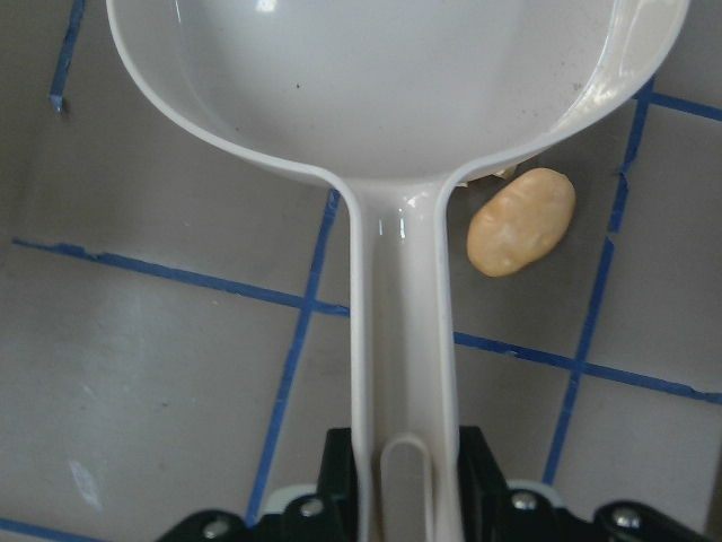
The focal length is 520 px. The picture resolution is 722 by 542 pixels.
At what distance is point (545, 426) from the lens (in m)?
0.441

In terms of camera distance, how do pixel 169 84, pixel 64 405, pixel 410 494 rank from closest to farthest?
pixel 410 494 < pixel 169 84 < pixel 64 405

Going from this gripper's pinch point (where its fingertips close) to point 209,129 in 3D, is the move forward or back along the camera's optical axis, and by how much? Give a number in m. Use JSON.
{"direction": "forward", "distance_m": 0.032}

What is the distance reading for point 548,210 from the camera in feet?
1.246

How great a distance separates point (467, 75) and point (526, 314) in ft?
0.869

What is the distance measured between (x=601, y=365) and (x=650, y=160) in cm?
17.7

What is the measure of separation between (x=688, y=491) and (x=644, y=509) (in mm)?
428

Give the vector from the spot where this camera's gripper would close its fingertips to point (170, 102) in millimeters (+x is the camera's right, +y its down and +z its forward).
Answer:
(-81, -120, 29)

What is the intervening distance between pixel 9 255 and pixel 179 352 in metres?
0.159

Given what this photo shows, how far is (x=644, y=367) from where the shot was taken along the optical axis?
443 millimetres

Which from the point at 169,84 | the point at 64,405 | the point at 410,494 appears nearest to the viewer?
the point at 410,494

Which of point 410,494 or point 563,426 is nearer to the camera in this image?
point 410,494

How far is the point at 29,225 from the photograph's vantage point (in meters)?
0.425

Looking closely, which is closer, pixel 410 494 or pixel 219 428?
pixel 410 494

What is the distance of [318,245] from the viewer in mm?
433

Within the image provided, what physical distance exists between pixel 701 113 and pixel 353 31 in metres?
0.364

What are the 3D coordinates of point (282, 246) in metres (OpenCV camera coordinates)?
(-0.066, -0.022, 0.433)

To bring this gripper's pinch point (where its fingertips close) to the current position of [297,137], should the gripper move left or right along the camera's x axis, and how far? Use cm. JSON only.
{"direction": "left", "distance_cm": 4.0}

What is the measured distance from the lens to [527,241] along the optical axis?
0.381 metres

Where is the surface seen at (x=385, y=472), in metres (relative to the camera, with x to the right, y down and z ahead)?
(0.006, 0.053, 0.140)

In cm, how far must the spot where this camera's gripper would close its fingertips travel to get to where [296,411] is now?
28.8

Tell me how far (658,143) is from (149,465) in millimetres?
501

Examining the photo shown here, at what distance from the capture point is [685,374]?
1.456 feet

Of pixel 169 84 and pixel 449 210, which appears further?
pixel 449 210

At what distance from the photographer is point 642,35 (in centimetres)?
19.3

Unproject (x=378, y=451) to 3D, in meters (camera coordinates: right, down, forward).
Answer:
(0.004, 0.049, 0.143)

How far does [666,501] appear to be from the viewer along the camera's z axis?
0.444 metres
